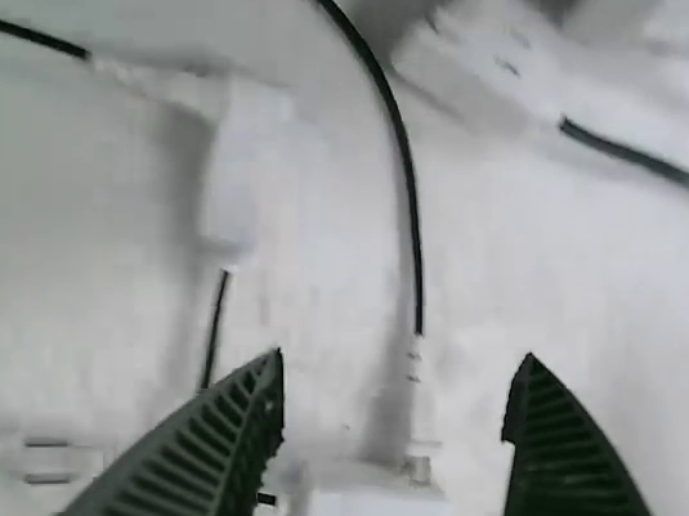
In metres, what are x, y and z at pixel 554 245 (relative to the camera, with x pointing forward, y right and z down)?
(0.207, 0.072, -0.004)

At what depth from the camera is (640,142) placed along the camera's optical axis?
209 mm

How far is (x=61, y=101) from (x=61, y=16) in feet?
0.08

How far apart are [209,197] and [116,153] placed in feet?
0.10

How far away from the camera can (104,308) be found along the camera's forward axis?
18.9 cm

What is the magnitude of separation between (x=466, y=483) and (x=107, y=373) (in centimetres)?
13.5

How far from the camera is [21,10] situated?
0.17m

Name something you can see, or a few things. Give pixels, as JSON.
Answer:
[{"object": "black cord", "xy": [412, 214]}]

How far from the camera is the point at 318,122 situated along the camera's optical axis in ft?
0.62

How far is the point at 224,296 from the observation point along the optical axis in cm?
19.5

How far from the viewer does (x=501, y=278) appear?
0.21 m

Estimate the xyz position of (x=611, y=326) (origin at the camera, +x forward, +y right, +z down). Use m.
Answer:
(0.216, 0.095, 0.024)

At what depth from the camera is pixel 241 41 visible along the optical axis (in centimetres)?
18.1

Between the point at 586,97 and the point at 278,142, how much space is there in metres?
0.11

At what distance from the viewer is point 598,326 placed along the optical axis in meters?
0.22
